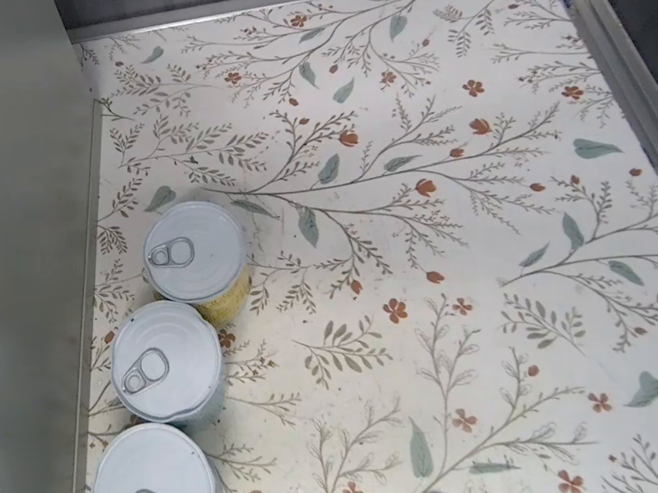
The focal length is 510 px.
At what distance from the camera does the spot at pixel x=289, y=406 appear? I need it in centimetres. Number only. 37.9
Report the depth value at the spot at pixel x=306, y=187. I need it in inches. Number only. 18.0
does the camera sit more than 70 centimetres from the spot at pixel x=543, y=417 no
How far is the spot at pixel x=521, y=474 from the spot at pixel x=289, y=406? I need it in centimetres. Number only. 14.5
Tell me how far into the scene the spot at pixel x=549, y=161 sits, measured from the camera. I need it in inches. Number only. 19.2
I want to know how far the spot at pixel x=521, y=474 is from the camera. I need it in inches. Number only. 15.0
